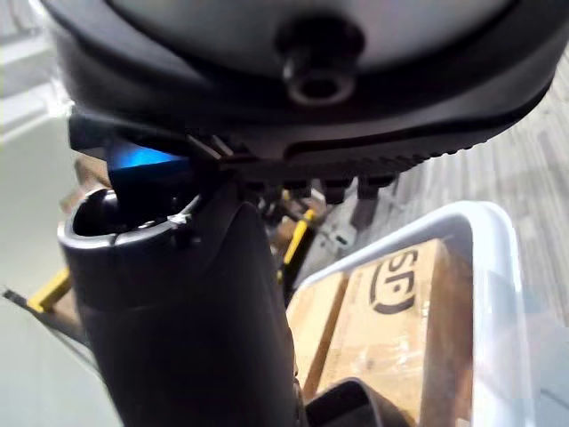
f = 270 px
Taking depth into account, pixel x=212, y=47 and pixel x=477, y=106 are 5 centimetres apart.
Pixel x=477, y=106 lies at roughly 5 centimetres from the camera.
The camera sees pixel x=212, y=47 at a depth of 5 centimetres.
Pixel x=202, y=398 lies at a distance from pixel x=224, y=365 of about 1 centimetre.
